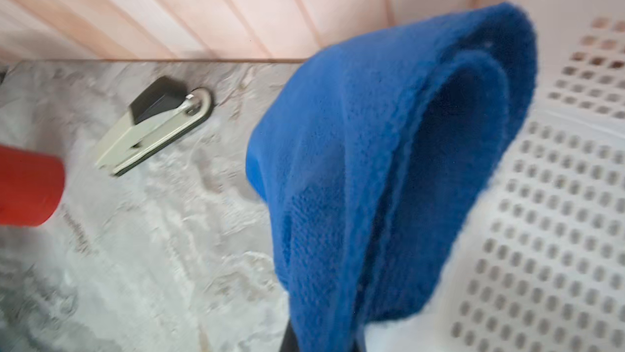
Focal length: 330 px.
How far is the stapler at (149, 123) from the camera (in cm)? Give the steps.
True size ≈ 6.2 cm
Endpoints: (133, 100), (165, 146)
Size in pixels = √((165 - 133)² + (146 - 100)²) = 56 px
Depth = focal length × true size / size in pixels = 330 × 6.2 / 56 = 36.5 cm
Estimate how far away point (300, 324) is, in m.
0.070
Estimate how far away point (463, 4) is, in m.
0.253
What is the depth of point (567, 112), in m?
0.255
